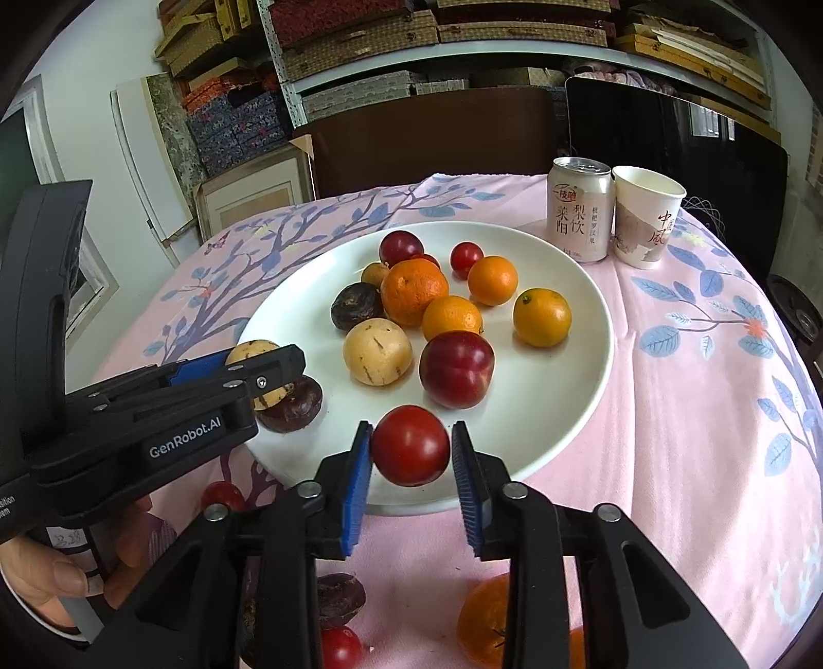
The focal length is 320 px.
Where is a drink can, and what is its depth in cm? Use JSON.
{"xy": [580, 209], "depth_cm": 22.0}
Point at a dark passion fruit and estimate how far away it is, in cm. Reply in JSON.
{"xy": [293, 409], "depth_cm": 17.1}
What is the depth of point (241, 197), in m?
1.034
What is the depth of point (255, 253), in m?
0.402
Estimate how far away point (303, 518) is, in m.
0.066
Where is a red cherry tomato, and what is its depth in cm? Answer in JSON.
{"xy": [410, 445], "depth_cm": 10.5}
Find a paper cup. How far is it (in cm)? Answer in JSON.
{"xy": [646, 222], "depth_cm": 19.9}
